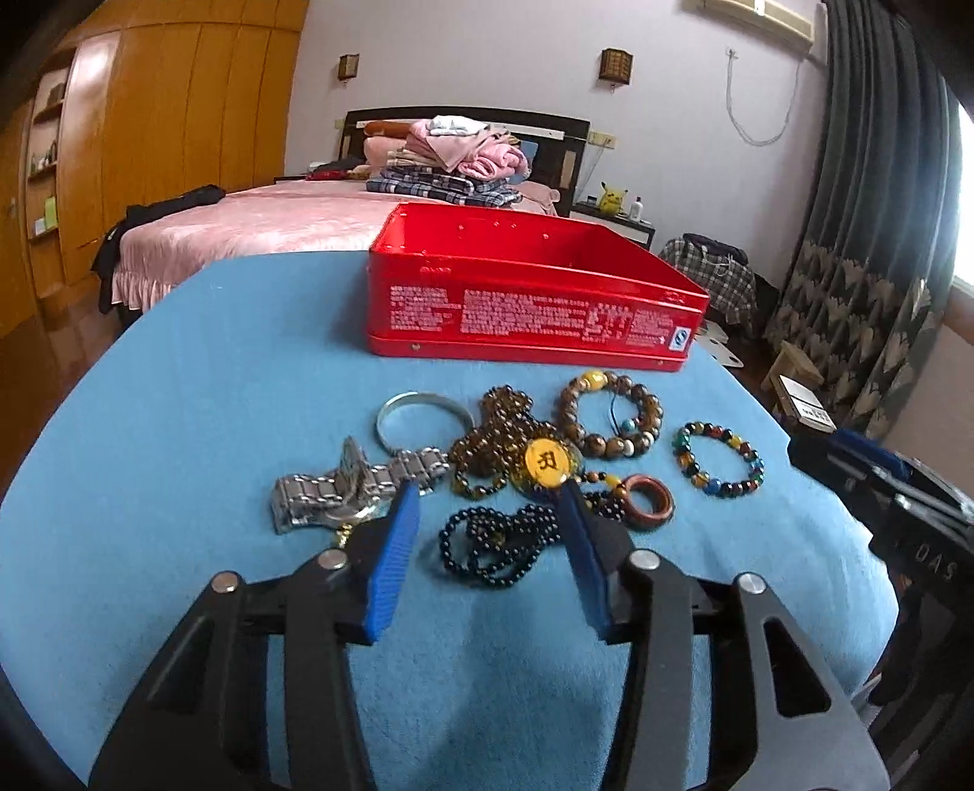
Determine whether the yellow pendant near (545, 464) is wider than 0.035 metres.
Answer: No
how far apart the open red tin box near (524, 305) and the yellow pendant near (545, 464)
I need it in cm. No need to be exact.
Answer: 11 centimetres
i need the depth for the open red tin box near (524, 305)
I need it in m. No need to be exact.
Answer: 0.23 metres
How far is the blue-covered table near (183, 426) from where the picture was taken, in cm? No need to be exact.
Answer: 15 centimetres
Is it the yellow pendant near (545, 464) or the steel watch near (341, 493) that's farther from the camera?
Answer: The yellow pendant
